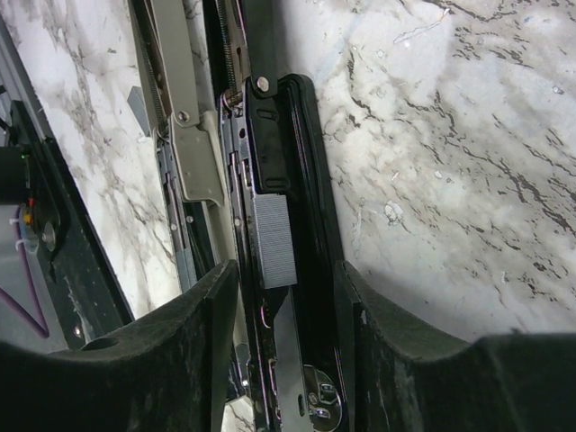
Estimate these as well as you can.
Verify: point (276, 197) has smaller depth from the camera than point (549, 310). No
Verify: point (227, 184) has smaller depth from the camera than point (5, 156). Yes
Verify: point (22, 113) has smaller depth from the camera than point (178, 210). No
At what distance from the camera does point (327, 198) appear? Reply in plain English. Point (327, 198) sits about 0.158 meters away.
